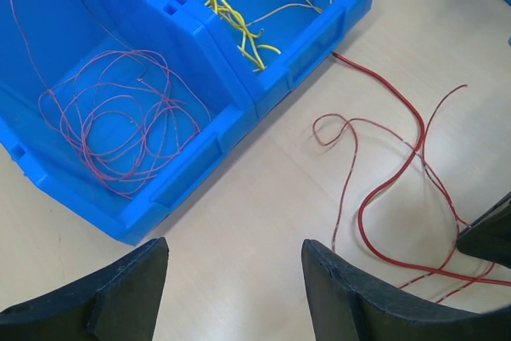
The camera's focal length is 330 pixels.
Give the along-axis distance from the fingertip plane to the blue bin seen at 64,31. Roughly is fine.
Answer: approx. 27 cm
need to line the fingers up with the blue bin seen at 64,31, which way, left or right?
Answer: left
